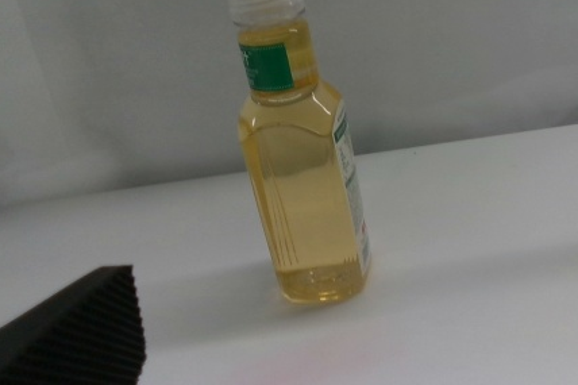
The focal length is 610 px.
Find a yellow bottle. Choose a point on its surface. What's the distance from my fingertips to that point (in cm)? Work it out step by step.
Where the fingertips would meet: pixel (401, 309), depth ≈ 11.9 cm
Yellow bottle: pixel (301, 169), depth ≈ 34.3 cm
Forward = object depth - fingertip depth = 34.3 - 11.9 = 22.4 cm
Right of the fingertips ≈ -4.2 cm
Down from the fingertips ≈ -1.8 cm
Straight-line distance = √(forward² + right² + down²) = √(22.4² + (-4.2)² + (-1.8)²) = 22.9 cm
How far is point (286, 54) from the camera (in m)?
0.319
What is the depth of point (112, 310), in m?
0.108
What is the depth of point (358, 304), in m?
0.391
